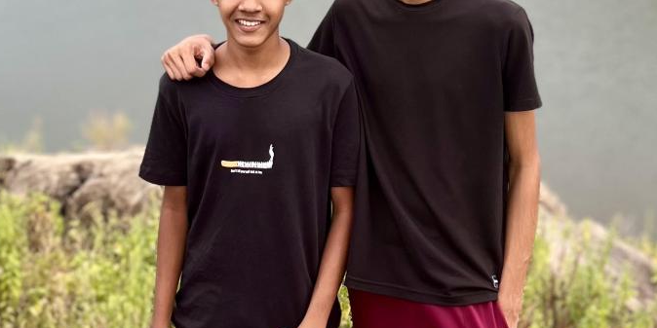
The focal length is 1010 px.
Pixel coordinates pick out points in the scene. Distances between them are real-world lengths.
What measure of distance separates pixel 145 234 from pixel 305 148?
2.47 metres

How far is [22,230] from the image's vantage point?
4.62 m

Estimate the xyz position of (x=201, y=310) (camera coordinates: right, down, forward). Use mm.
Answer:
(-294, 340, 2312)

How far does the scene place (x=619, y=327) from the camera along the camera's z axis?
14.9 feet

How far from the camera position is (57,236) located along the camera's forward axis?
489 centimetres

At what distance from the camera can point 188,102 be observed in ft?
7.34

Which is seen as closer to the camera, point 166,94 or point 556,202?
point 166,94

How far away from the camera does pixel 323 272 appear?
2303 millimetres

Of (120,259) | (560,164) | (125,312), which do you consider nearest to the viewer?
(125,312)

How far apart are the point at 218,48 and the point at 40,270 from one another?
2406 millimetres

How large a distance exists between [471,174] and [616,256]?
13.4ft

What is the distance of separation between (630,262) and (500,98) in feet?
13.6

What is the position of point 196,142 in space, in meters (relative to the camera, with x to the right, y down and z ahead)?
(-0.29, -0.05, 2.22)

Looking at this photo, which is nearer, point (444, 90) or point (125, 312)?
point (444, 90)

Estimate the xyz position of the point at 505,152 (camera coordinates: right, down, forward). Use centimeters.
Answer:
(42, -3, 242)

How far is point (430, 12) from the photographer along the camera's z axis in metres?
2.26

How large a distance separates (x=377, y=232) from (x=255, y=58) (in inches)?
19.4

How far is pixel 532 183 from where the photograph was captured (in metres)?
2.36

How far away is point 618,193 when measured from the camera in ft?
35.1

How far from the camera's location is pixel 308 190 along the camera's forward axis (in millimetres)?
2235

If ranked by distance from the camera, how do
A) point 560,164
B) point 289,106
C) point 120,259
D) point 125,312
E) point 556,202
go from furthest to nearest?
point 560,164, point 556,202, point 120,259, point 125,312, point 289,106

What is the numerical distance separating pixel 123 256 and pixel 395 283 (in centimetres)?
234

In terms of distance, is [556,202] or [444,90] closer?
[444,90]
